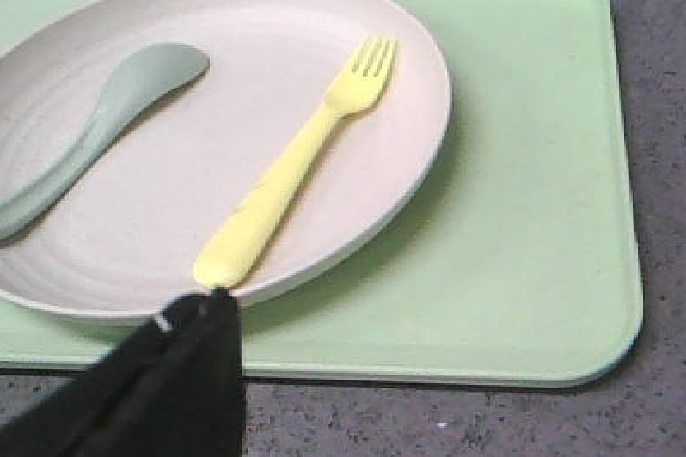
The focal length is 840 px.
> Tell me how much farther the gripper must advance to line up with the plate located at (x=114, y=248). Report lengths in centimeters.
21.5
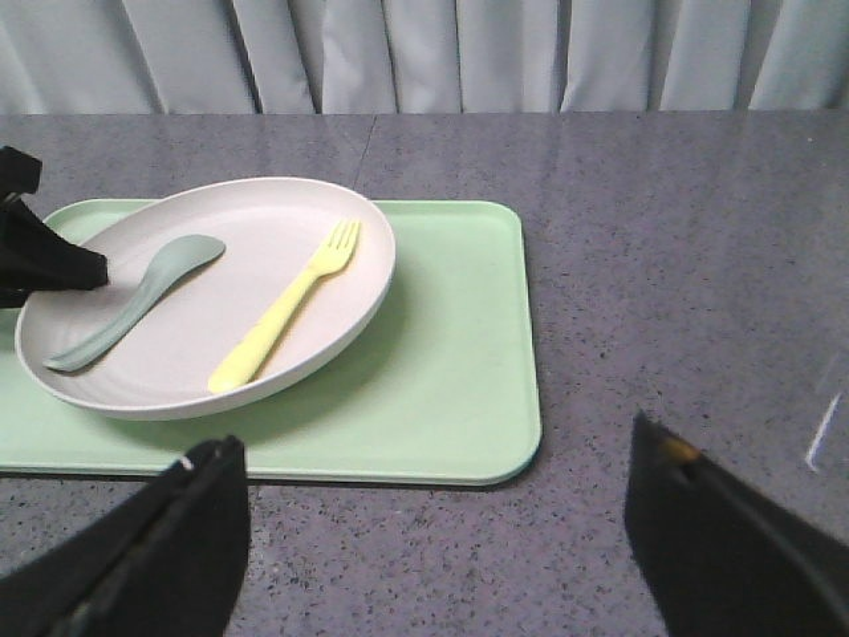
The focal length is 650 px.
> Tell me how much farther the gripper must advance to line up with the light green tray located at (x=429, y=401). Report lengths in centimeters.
22.9
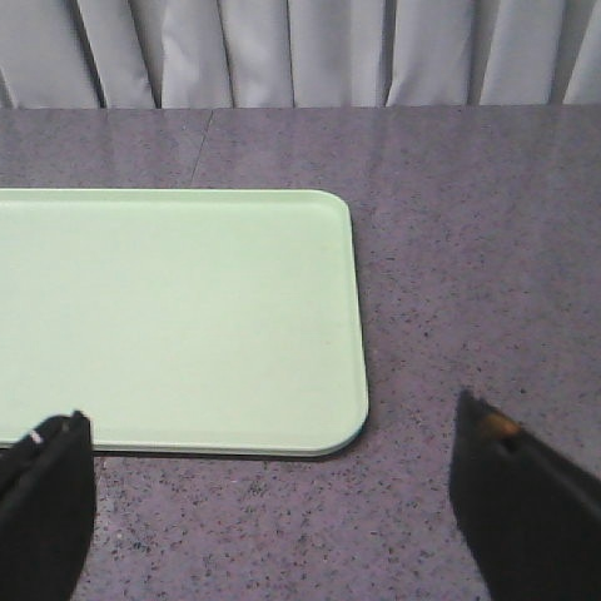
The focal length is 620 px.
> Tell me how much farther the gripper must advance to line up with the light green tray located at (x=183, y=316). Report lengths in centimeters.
28.5
